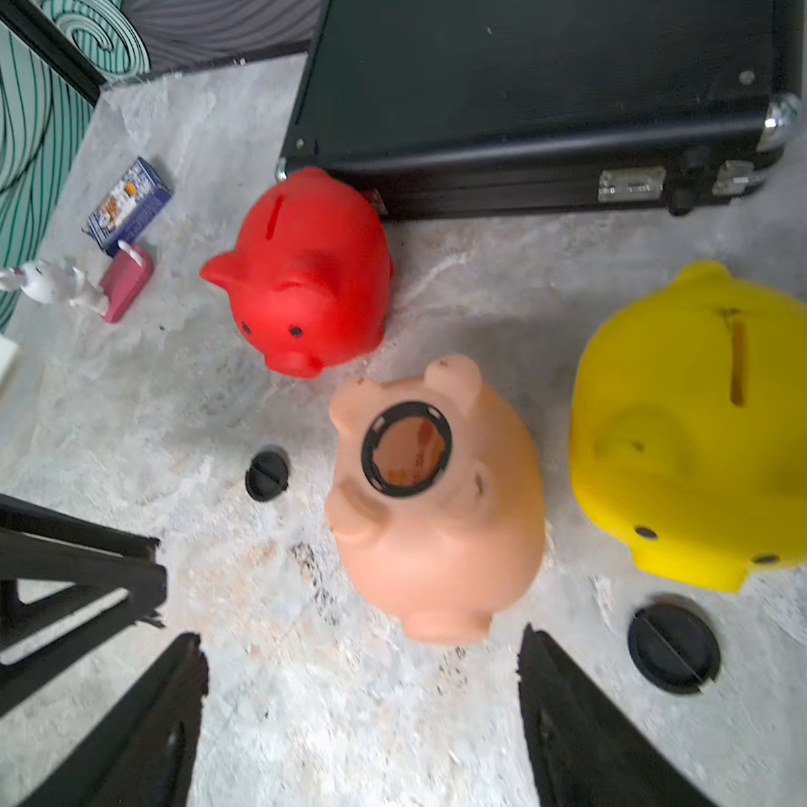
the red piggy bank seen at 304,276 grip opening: 10.8cm.
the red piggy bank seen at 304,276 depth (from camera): 24.5cm.
